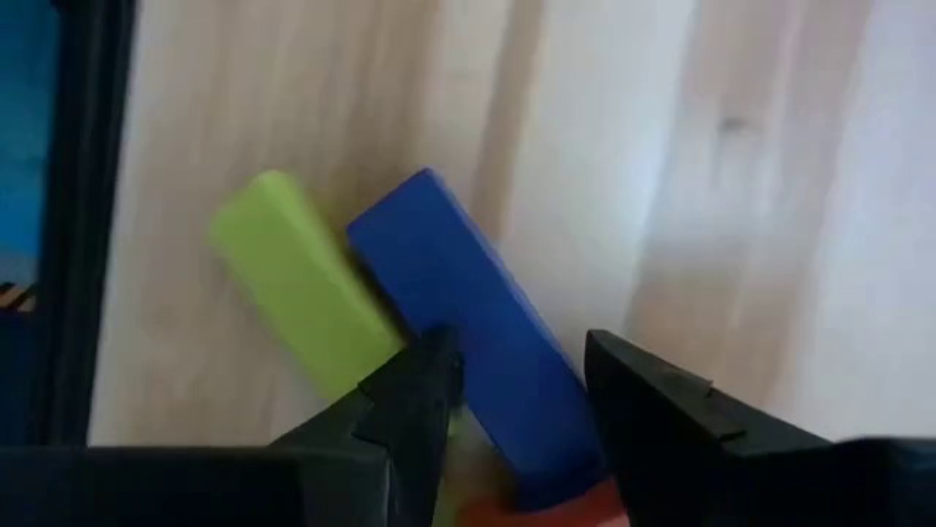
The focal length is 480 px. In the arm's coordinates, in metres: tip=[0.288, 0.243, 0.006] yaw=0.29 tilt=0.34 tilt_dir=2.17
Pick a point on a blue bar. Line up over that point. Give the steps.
Blue bar: pixel (503, 372)
Going straight down, the gripper lands at: (521, 346)
Error right in the image ≈ -0.005 m
Error up in the image ≈ -0.005 m
Image right, in the arm's axes = (cos(yaw), sin(yaw)) = (cos(0.29), sin(0.29)) = (0.958, 0.286)
Image up, in the arm's axes = (-sin(yaw), cos(yaw)) = (-0.286, 0.958)
Move = error right · image right + error up · image up = -0.005 · (0.958, 0.286) + (-0.005) · (-0.286, 0.958) = (-0.003, -0.006) m
New position = tip + move = (0.288, 0.243) + (-0.003, -0.006) = (0.285, 0.237) m
Length of the move = √((-0.003)² + (-0.006)²) = 0.007 m
Lined up to begin with (within 0.02 m)? 0.007 < 0.02, so yes
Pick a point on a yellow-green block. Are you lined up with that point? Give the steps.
Yellow-green block: pixel (300, 299)
Going straight down, the gripper lands at: (521, 346)
Error right in the image ≈ -0.050 m
Error up in the image ≈ 0.011 m
Image right, in the arm's axes = (cos(yaw), sin(yaw)) = (cos(0.29), sin(0.29)) = (0.958, 0.286)
Image up, in the arm's axes = (-sin(yaw), cos(yaw)) = (-0.286, 0.958)
Move = error right · image right + error up · image up = -0.050 · (0.958, 0.286) + 0.011 · (-0.286, 0.958) = (-0.051, -0.004) m
New position = tip + move = (0.288, 0.243) + (-0.051, -0.004) = (0.237, 0.239) m
Length of the move = √((-0.051)² + (-0.004)²) = 0.051 m
Lined up (within 0.02 m)? 0.051 ≥ 0.02, so no
